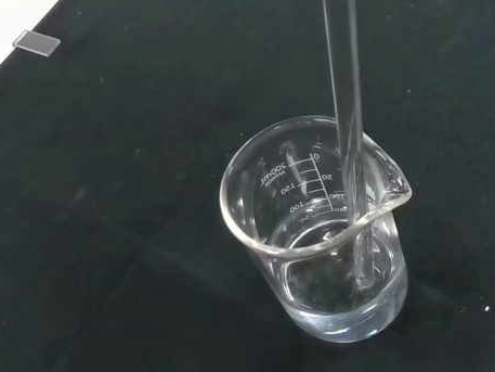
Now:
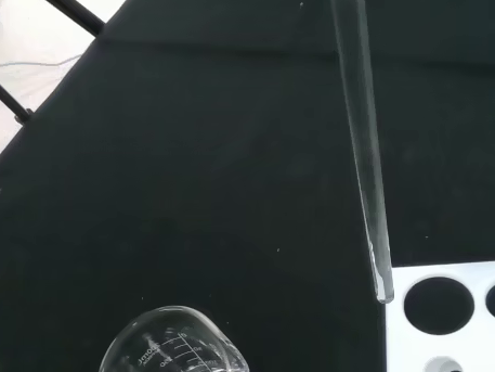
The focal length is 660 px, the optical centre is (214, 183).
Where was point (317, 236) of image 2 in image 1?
[460, 79]
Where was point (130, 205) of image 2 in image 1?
[229, 36]
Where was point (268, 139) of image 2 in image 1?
out of view
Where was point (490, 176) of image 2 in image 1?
out of view
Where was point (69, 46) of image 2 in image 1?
out of view
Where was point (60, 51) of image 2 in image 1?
out of view
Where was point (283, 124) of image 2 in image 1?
out of view
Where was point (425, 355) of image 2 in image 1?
out of view
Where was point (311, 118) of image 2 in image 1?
out of view
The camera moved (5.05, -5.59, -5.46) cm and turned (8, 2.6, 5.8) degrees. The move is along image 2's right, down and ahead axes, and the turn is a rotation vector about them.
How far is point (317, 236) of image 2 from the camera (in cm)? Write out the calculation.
Match in image 1: (460, 79)
Lens distortion: small
Without the rotation = (460, 79) rotated by (-8, -2.6, -5.8) degrees = (416, 151)
Parallax in x = 416 − 317 = 99 px
Pixels from centre = 416 − 214 = 202 px
Depth = (focal length × move right − pixels from centre × move ahead) / parallax = (660 × 5.05 − 202 × (-5.46)) / 99 = (3333 − (-1102.92)) / 99 = 4435.92 / 99 = 44.8 cm
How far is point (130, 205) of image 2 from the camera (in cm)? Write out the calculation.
Match in image 1: (229, 36)
Lens distortion: small
Without the rotation = (229, 36) rotated by (-8, -2.6, -5.8) degrees = (189, 131)
Parallax in y = 131 − 205 = -74 px
Pixels from centre = 131 − 183 = -52 px
Depth = (focal length × move down − pixels from centre × move ahead) / parallax = (660 × (-5.59) − (-52) × (-5.46)) / (-74) = (-3689.4 − 283.92) / (-74) = -3973.32 / (-74) = 53.7 cm
